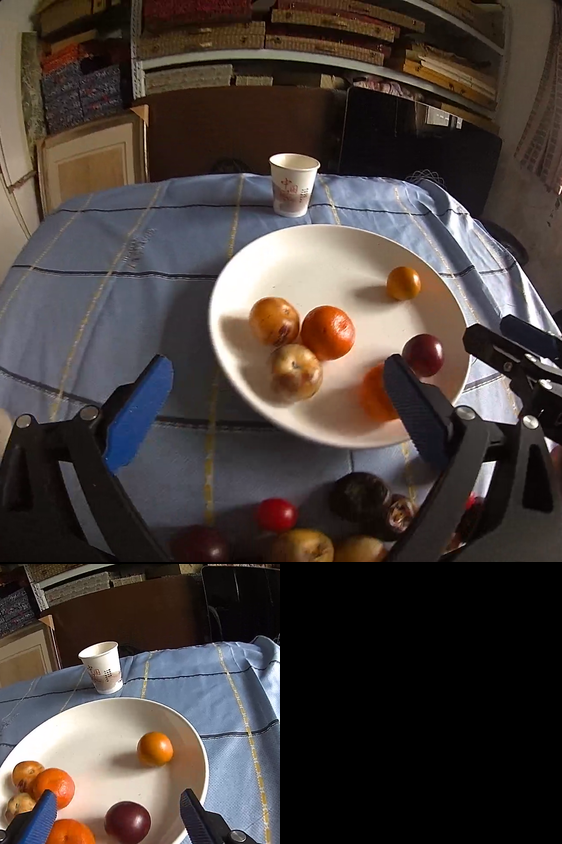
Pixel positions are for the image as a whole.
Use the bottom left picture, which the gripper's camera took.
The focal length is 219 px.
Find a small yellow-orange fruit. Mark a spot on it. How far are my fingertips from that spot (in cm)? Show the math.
Where the fingertips would meet: pixel (121, 797), depth ≈ 12.9 cm
Small yellow-orange fruit: pixel (154, 748), depth ≈ 22.3 cm
Forward = object depth − fingertip depth = 22.3 − 12.9 = 9.4 cm
Right of the fingertips ≈ 3.5 cm
Down from the fingertips ≈ -2.4 cm
Distance = √(forward² + right² + down²) = √(9.4² + 3.5² + (-2.4)²) = 10.3 cm
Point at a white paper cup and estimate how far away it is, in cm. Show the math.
Pixel: (103, 667)
Opposite edges: (87, 672), (120, 664)
Apparent size = √((120 − 87)² + (672 − 664)²) = 34 px
True size ≈ 6.0 cm
Distance from the camera = focal length × true size ÷ apparent size = 219 × 6.0 ÷ 34 = 38.6 cm
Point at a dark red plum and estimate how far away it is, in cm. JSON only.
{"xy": [127, 823], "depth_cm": 16.6}
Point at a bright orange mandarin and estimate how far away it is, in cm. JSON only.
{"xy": [70, 843], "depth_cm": 15.6}
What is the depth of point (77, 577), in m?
0.985
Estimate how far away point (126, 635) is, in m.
1.112
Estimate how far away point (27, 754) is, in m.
0.294
